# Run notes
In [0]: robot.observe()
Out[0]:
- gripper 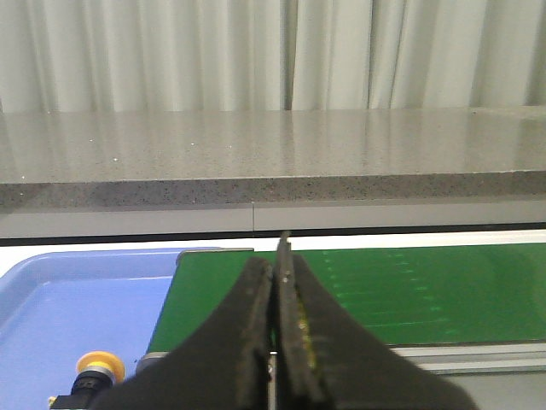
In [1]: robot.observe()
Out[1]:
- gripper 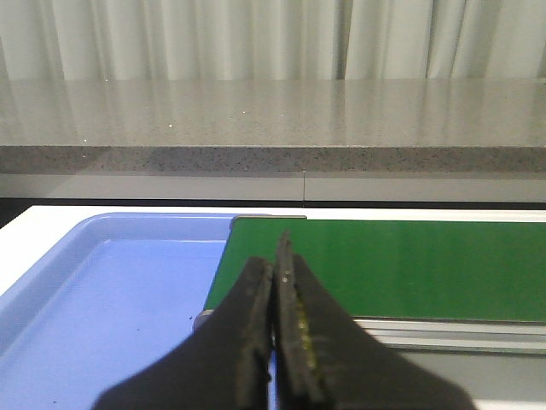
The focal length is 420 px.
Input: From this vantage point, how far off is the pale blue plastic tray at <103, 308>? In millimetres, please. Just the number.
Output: 406
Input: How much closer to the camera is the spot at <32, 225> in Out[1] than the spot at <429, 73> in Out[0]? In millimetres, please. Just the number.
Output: 526
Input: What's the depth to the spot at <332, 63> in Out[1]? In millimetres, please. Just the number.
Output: 1087
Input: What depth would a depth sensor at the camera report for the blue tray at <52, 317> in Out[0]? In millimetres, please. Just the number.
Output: 437
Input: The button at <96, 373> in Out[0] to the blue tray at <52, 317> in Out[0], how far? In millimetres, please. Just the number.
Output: 144
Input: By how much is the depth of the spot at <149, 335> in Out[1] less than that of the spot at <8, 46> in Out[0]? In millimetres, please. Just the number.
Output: 637
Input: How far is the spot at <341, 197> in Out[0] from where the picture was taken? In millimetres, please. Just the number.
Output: 603
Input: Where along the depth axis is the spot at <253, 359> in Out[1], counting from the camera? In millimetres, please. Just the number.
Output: 65
